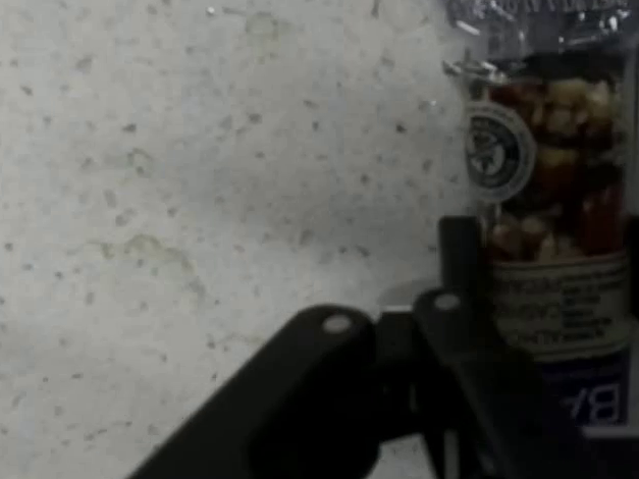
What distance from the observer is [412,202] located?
16.6cm

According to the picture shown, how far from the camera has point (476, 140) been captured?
0.141m

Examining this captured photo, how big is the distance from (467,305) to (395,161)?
0.048 meters

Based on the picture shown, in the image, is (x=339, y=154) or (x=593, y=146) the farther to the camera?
(x=339, y=154)

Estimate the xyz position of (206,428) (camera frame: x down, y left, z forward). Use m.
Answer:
(0.024, 0.014, 0.100)

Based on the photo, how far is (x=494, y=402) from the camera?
9.3 centimetres

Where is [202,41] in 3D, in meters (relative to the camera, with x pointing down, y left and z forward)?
(-0.042, 0.024, 0.158)

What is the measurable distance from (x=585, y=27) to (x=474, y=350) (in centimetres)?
6.4

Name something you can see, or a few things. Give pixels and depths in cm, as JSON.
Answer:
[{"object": "candy bar", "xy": [561, 159], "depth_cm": 13.6}]

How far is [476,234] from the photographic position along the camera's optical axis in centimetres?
15.1

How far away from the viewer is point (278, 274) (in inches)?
7.09

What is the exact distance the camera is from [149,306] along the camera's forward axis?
0.189 meters

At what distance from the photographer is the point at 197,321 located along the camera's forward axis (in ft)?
0.621

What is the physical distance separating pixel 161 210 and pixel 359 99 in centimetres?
5.4

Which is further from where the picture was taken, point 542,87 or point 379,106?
point 379,106

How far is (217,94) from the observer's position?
0.163 meters

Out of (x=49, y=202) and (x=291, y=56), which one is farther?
(x=49, y=202)
